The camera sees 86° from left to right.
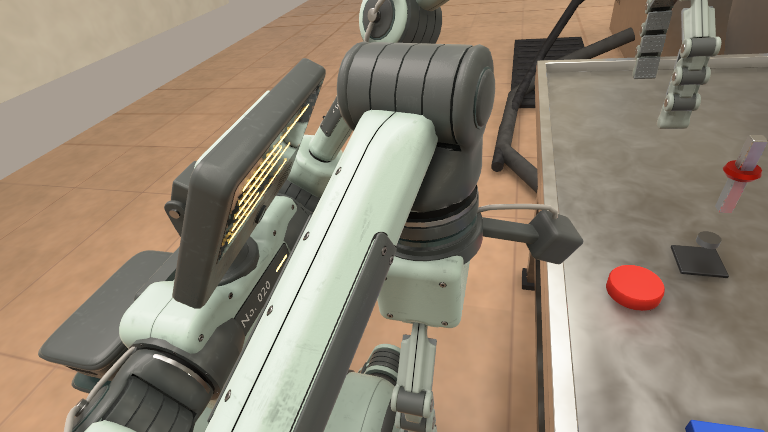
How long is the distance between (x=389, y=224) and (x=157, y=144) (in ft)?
12.194

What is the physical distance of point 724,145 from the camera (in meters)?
0.853

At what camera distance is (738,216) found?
68.7 cm

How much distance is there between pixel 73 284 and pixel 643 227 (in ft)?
8.171

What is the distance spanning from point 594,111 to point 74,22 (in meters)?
6.875

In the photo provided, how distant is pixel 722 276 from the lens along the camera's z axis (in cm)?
59.2

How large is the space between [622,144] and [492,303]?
949 millimetres

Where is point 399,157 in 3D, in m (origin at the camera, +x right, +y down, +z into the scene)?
(0.007, -0.025, 0.173)

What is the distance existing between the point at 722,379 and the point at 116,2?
7817mm

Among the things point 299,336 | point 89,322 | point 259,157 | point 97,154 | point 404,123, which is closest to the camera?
point 299,336

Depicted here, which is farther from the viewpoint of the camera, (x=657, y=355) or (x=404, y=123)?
(x=657, y=355)

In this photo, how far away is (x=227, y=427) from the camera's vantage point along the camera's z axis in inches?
5.35

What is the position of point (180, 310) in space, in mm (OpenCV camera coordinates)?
(-230, 107, 465)

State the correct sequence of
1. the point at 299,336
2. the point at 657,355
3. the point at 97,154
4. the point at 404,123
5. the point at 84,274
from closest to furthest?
the point at 299,336
the point at 404,123
the point at 657,355
the point at 84,274
the point at 97,154

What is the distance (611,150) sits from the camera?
889 millimetres

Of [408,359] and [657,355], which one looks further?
[657,355]

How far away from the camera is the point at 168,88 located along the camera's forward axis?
4462 mm

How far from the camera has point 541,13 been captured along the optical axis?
5.020 metres

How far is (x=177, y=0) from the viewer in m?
7.141

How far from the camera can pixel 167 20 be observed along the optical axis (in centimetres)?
696.7

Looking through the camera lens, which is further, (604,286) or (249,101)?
(249,101)

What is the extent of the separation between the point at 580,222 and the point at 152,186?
2845 millimetres

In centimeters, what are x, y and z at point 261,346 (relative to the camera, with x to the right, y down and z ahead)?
(-4.3, 4.6, 14.6)
